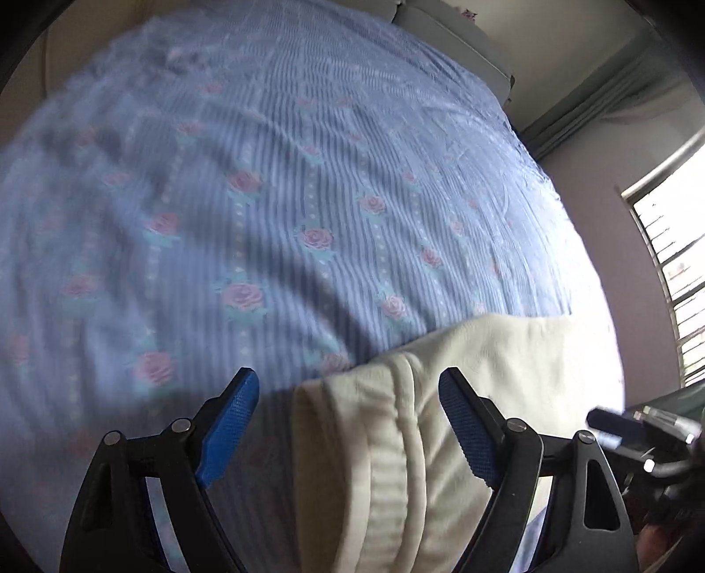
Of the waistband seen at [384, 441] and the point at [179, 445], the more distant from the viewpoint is the waistband seen at [384, 441].
